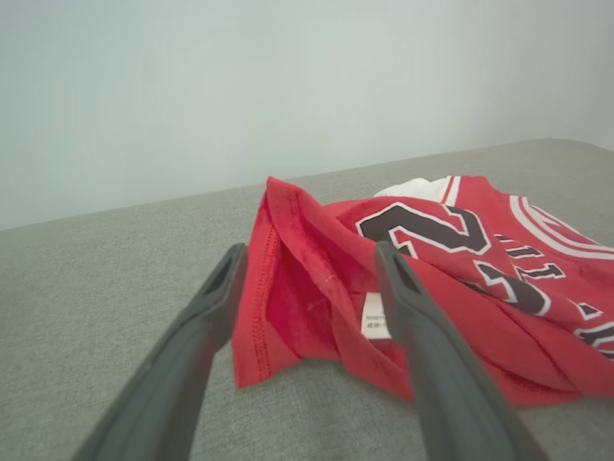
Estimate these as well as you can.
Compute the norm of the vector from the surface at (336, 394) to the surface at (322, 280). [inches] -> ~2.7 inches
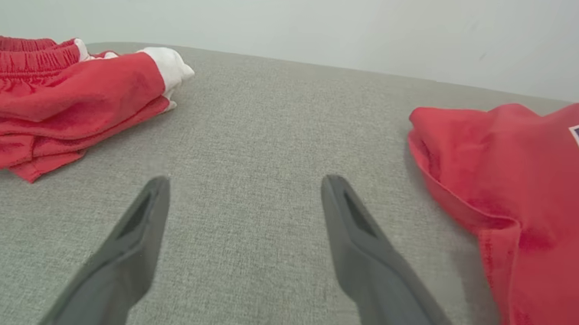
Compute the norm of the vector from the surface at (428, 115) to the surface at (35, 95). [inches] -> ~10.9 inches
